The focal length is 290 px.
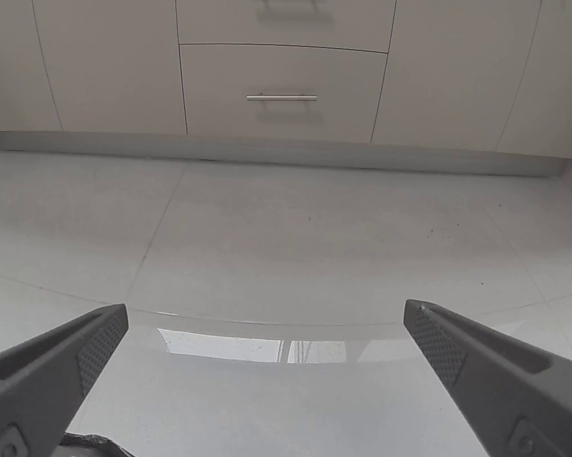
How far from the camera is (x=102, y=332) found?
6.9 cm

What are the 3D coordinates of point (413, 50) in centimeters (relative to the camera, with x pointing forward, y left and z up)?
(52.2, -28.1, 36.1)

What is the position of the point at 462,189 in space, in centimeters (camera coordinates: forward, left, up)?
(77.1, -50.5, 9.2)

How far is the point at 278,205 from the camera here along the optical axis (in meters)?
0.68

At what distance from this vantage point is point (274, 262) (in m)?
0.56

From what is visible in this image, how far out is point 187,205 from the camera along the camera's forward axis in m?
0.65

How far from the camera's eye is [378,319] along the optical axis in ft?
1.59

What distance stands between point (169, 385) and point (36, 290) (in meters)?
0.31

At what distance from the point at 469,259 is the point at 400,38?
19.16 inches

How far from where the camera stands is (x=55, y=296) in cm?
44.0

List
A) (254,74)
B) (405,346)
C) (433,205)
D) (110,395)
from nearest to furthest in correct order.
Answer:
(110,395)
(405,346)
(254,74)
(433,205)

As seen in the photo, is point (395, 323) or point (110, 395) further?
point (395, 323)

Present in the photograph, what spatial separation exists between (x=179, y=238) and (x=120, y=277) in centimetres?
13.9

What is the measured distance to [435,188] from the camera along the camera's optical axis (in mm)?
762

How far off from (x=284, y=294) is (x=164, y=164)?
50.0cm

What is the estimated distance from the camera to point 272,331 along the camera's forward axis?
1.514 ft

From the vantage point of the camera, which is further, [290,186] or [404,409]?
[290,186]

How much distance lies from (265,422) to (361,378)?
14.7 centimetres

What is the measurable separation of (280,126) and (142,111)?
33.9cm

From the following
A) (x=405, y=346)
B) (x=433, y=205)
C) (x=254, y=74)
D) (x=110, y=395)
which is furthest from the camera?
(x=433, y=205)

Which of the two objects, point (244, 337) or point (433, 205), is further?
point (433, 205)

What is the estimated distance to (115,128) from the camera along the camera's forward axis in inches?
25.32

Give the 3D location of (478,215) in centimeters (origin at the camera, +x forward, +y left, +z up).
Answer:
(68.9, -49.1, 1.4)
